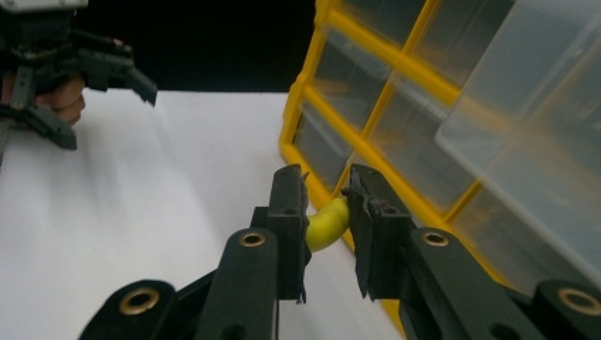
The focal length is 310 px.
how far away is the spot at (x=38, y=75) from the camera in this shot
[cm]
approximately 27.5 centimeters
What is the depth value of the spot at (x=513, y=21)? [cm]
approximately 12.2 centimeters
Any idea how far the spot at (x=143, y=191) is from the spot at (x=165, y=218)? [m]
approximately 0.047 meters
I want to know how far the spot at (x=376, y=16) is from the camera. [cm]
approximately 30.2 centimeters
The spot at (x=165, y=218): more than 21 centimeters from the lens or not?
yes
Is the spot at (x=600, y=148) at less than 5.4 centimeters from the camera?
no
